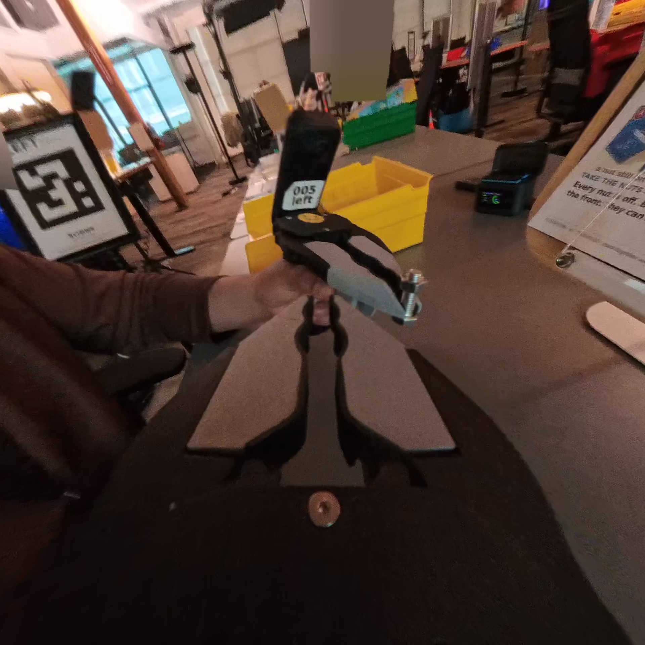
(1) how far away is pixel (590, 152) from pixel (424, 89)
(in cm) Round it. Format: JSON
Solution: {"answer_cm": 206}
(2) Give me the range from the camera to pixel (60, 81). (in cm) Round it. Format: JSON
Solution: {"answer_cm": 460}
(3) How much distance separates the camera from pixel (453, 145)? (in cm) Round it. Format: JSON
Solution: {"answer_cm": 81}
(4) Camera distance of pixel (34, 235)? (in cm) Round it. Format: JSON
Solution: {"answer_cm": 65}
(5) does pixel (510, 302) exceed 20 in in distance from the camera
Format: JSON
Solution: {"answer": false}
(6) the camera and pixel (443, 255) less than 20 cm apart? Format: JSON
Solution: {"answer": false}
